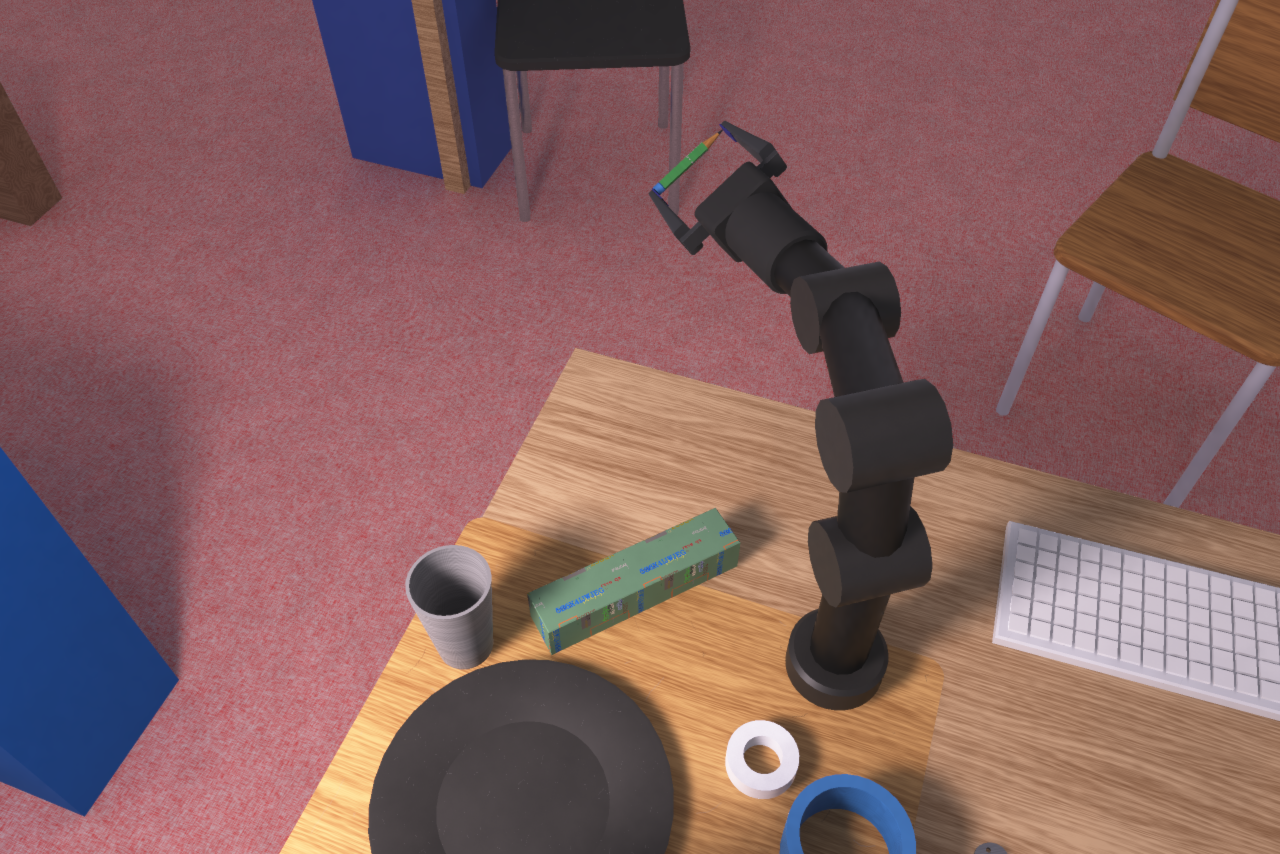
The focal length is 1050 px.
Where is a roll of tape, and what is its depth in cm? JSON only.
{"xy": [771, 740], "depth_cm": 86.0}
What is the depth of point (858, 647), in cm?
83.9
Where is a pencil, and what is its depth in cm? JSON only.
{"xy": [685, 164], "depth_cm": 104.0}
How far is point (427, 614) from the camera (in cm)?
82.9
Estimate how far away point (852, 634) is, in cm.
82.1
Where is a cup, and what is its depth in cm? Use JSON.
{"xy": [452, 593], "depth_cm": 91.1}
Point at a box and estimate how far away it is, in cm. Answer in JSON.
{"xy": [633, 580], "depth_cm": 92.5}
